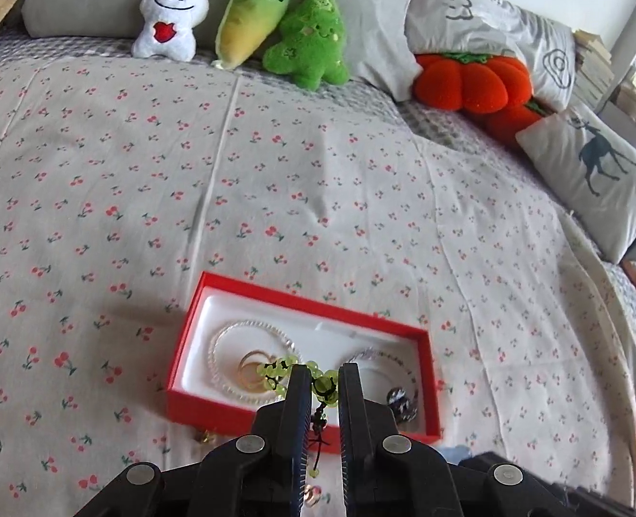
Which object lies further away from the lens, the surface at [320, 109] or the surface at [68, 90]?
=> The surface at [320, 109]
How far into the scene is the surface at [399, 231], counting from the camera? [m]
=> 0.44 m
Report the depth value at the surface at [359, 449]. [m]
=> 0.08 m
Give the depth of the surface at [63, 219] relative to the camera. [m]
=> 0.27 m
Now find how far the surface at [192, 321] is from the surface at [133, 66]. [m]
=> 0.40 m
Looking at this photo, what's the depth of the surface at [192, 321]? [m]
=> 0.23 m
